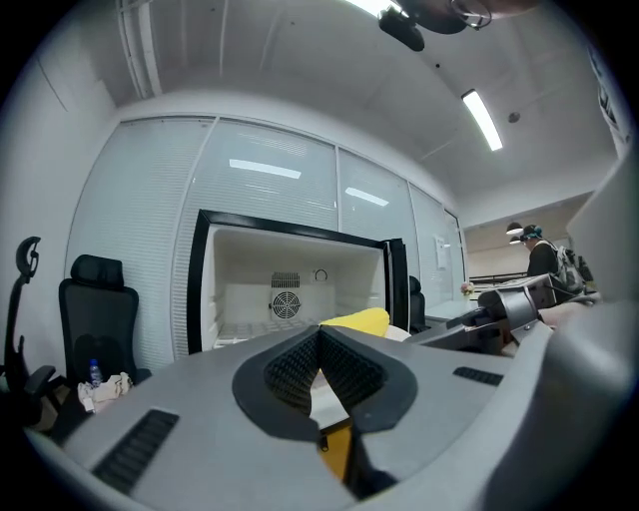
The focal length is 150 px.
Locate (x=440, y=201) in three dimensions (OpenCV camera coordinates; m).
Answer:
(2.053, -0.887, 2.065)

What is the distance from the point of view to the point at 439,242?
1.830 meters

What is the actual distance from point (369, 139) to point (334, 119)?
484 mm

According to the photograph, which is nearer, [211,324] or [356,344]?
[356,344]

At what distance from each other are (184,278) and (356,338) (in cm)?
93.0

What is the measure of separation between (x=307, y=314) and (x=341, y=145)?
60.45 inches

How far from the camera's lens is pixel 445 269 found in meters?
1.820

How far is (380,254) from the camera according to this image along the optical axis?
355 mm

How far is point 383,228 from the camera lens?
132.0 cm

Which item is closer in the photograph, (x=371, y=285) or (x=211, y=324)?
(x=211, y=324)

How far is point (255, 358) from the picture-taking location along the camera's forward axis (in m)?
0.061

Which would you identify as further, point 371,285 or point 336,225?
point 336,225

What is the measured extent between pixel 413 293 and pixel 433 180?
7.474ft

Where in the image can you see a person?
(540,262)

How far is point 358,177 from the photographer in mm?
1304

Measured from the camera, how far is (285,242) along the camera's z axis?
10.47 inches

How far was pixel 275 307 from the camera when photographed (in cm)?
39.6

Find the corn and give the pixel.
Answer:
(361, 320)

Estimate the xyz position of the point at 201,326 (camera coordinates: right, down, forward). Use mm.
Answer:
(-162, 101, 163)
